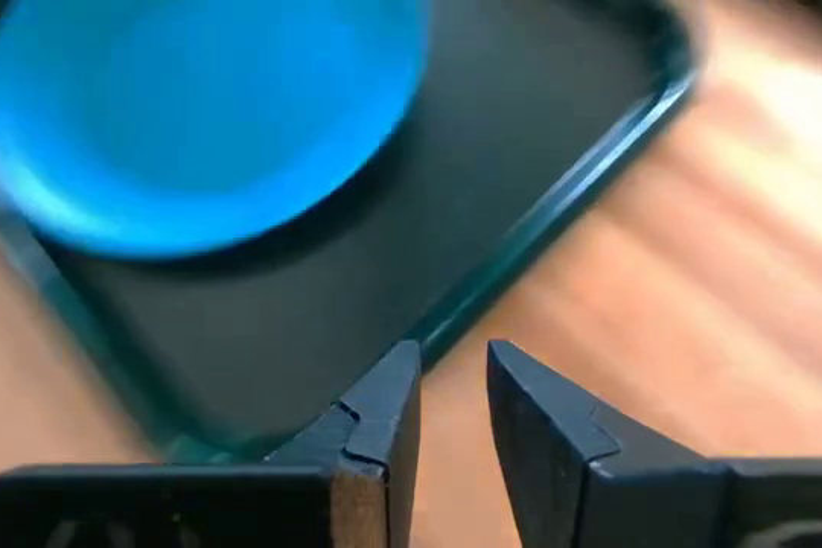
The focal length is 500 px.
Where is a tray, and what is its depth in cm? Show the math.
Pixel: (229, 337)
Edge pixels: (76, 335), (685, 96)
Size in the image = √((685 - 76)² + (335 - 96)²) = 654 px
Real size ≈ 32.2 cm
Distance from the camera = focal length · real size / size in the image = 500 · 32.2 / 654 = 24.6 cm
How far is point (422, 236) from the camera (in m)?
0.251
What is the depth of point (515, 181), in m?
0.259
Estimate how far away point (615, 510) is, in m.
0.054
